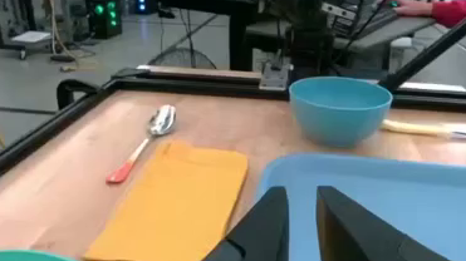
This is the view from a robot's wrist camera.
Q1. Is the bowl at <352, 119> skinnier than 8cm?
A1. no

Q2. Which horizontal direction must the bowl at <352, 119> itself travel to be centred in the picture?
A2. left

